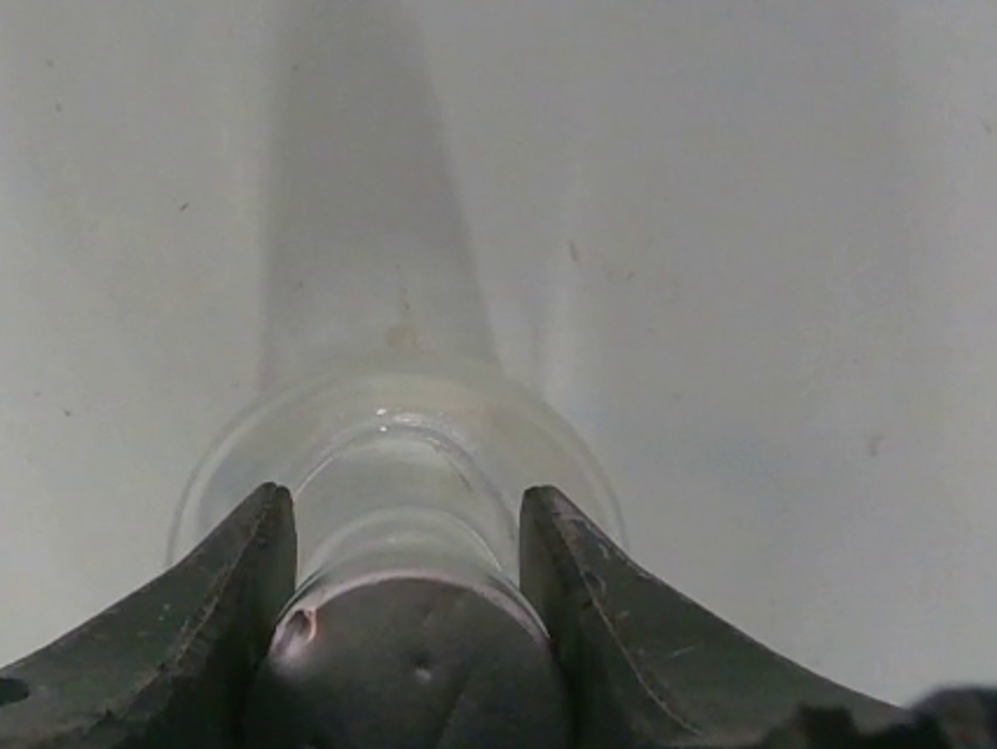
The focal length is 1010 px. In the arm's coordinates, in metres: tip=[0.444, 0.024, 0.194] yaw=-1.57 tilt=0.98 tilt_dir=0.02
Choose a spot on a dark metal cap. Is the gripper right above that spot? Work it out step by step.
Dark metal cap: pixel (406, 712)
Going straight down, the gripper lands at: (406, 506)
Gap right in the picture ≈ 0.003 m
Gap up in the picture ≈ -0.017 m
Picture right, in the arm's axes = (cos(yaw), sin(yaw)) = (cos(-1.57), sin(-1.57)) = (0.001, -1.000)
Picture up, in the arm's axes = (-sin(yaw), cos(yaw)) = (1.000, 0.001)
Move = gap right × picture right + gap up × picture up = 0.003 × (0.001, -1.000) + (-0.017) × (1.000, 0.001) = (-0.017, -0.003) m
Target = tip + move = (0.444, 0.024) + (-0.017, -0.003) = (0.427, 0.021) m
Length of the move = √((-0.017)² + (-0.003)²) = 0.017 m
Lined up (within 0.02 m)? 0.017 < 0.02, so yes
